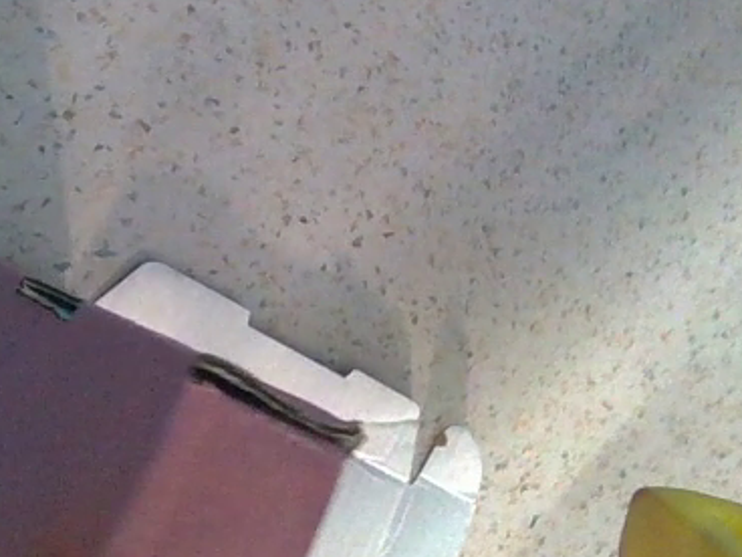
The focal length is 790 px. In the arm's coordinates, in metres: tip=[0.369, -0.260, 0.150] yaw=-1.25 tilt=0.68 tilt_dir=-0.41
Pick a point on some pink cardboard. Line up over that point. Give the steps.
Pink cardboard: at (117, 545)
Going straight down, the gripper lands at: (279, 514)
Gap right in the image ≈ -0.020 m
Gap up in the image ≈ -0.001 m
Image right, in the arm's axes = (cos(yaw), sin(yaw)) = (cos(-1.25), sin(-1.25)) = (0.315, -0.949)
Image up, in the arm's axes = (-sin(yaw), cos(yaw)) = (0.949, 0.315)
Move = gap right × image right + gap up × image up = -0.020 × (0.315, -0.949) + (-0.001) × (0.949, 0.315) = (-0.007, 0.019) m
Target = tip + move = (0.369, -0.260) + (-0.007, 0.019) = (0.362, -0.241) m
Length of the move = √((-0.007)² + 0.019²) = 0.02025 m
Lined up already (within 0.02 m)? 0.02025 ≥ 0.02, so no
